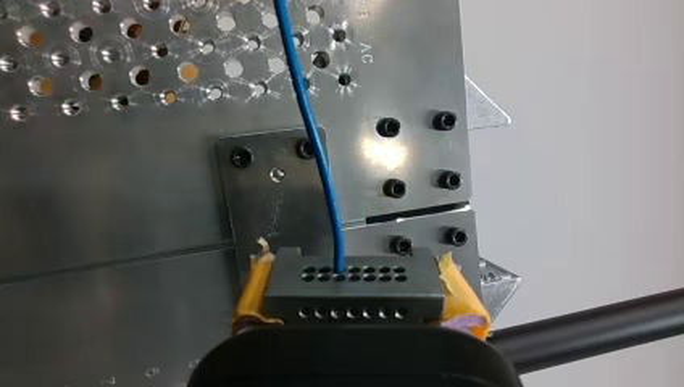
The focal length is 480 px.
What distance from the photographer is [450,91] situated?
24.4 cm

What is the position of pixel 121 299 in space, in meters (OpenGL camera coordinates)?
(-0.102, -0.042, -0.223)

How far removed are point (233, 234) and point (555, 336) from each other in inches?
8.70

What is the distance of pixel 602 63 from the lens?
0.298 m

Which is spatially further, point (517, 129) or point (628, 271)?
point (628, 271)

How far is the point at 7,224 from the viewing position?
0.684 ft

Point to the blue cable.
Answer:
[313, 137]

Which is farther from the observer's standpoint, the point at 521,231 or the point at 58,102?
the point at 521,231

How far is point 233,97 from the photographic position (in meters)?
0.221

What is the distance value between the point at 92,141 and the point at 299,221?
0.096 metres

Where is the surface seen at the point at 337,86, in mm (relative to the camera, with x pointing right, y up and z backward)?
(-3, 58, -231)

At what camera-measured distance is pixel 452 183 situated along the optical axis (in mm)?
249

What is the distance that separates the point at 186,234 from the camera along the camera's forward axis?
8.86 inches

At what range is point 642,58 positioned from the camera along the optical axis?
30.4 centimetres

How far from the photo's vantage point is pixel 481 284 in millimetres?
281

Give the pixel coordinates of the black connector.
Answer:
[355, 299]

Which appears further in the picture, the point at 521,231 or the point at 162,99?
the point at 521,231

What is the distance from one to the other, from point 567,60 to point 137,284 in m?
0.268

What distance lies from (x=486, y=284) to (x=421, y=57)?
0.437ft
